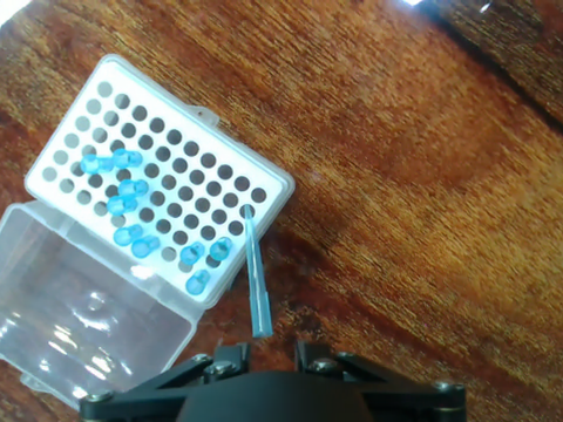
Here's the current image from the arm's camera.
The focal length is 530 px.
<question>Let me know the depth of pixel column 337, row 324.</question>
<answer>The depth is 33.3 cm.</answer>
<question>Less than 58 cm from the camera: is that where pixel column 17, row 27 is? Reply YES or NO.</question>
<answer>YES</answer>
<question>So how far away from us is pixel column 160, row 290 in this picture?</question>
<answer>About 28.7 cm from the camera.</answer>
